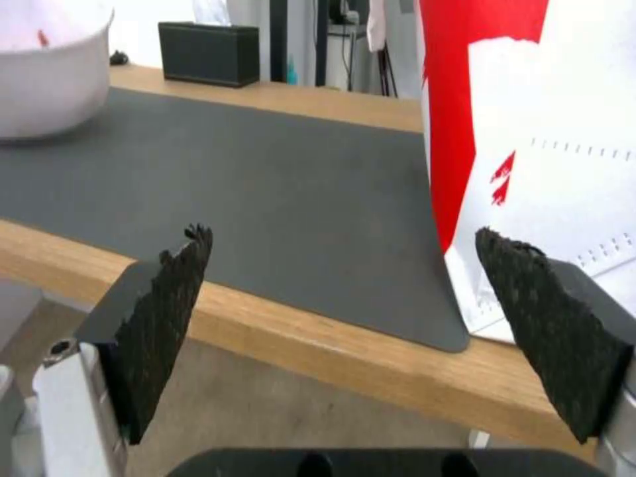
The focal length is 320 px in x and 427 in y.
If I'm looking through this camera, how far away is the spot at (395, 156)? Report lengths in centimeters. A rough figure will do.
Maybe 45 cm.
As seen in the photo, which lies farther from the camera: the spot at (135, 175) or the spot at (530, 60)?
The more distant is the spot at (135, 175).
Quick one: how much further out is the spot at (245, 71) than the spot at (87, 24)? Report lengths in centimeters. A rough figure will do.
By about 26 cm.
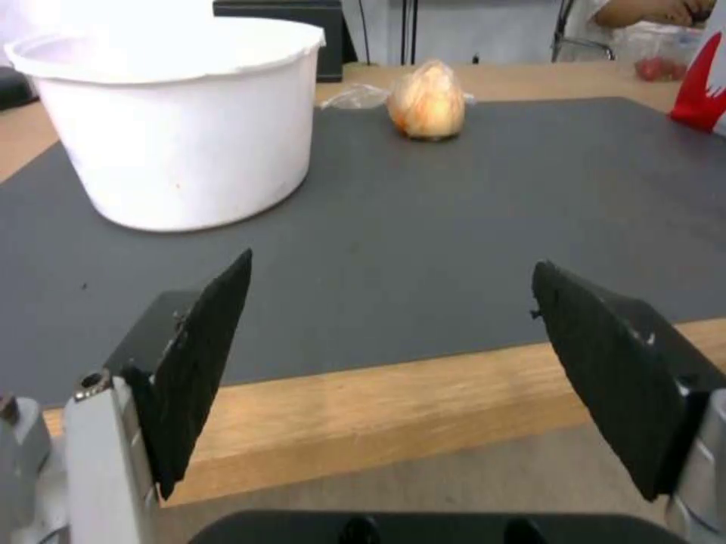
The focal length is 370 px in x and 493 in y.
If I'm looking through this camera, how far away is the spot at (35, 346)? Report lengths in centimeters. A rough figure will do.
Maybe 19 cm.
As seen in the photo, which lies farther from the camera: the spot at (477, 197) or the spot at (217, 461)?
The more distant is the spot at (477, 197).
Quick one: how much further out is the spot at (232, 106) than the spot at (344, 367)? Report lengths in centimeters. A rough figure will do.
By about 5 cm.
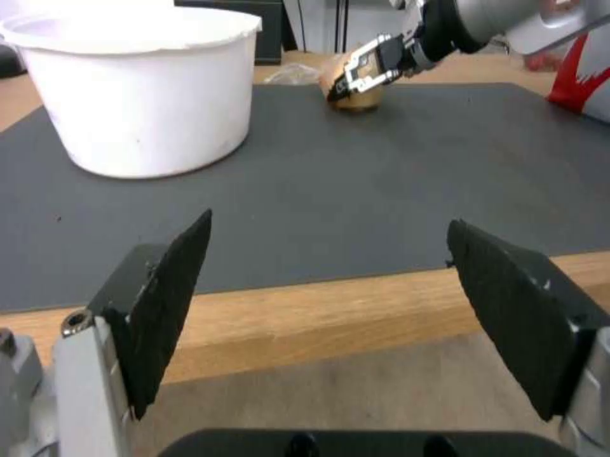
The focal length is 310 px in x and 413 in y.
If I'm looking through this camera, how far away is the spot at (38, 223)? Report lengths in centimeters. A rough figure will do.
Maybe 22 cm.
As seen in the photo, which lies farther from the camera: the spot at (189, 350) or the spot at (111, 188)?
The more distant is the spot at (111, 188).
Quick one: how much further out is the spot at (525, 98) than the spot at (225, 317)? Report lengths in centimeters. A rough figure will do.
By about 35 cm.
